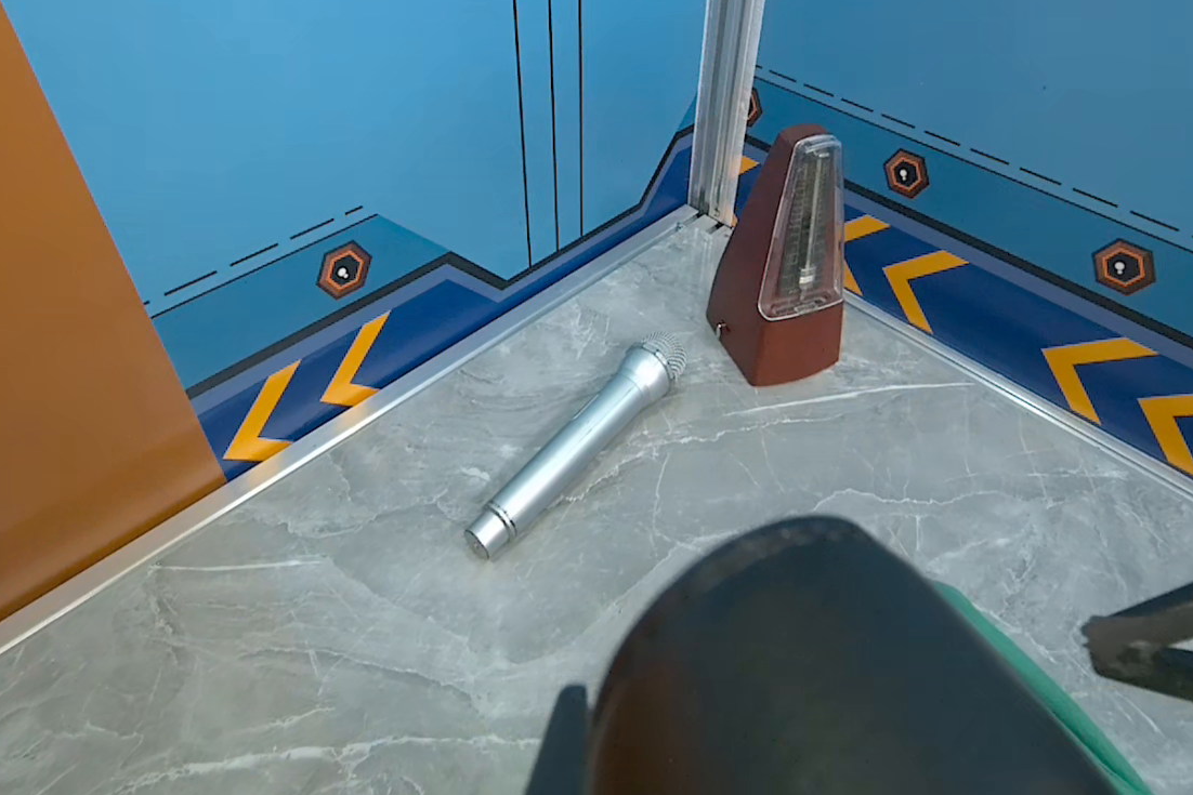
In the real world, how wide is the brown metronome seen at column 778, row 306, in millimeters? 103 mm.
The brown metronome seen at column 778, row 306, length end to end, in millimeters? 204 mm.
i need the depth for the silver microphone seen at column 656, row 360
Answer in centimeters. 61 cm.
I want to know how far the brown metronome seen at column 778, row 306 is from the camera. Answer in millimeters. 621 mm.
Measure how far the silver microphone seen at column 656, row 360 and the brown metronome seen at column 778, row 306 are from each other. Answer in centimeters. 11 cm.
